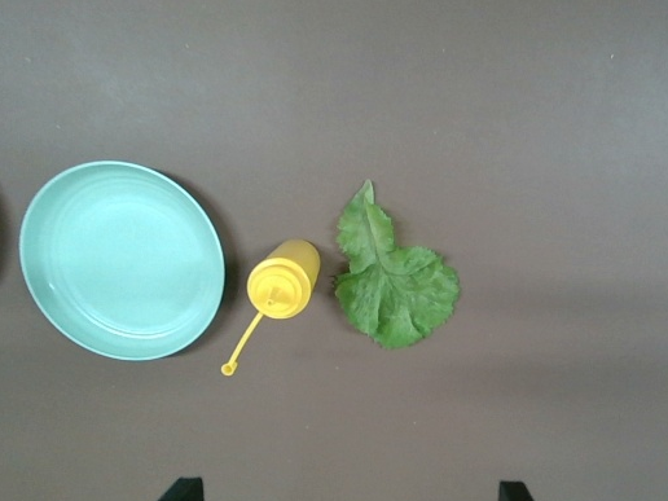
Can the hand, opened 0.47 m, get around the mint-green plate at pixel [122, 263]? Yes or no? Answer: yes
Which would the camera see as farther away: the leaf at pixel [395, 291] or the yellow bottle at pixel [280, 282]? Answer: the leaf
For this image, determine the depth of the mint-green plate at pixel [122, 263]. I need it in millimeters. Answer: 509 mm
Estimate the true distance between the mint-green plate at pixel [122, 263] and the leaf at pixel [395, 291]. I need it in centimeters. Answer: 28.0 cm
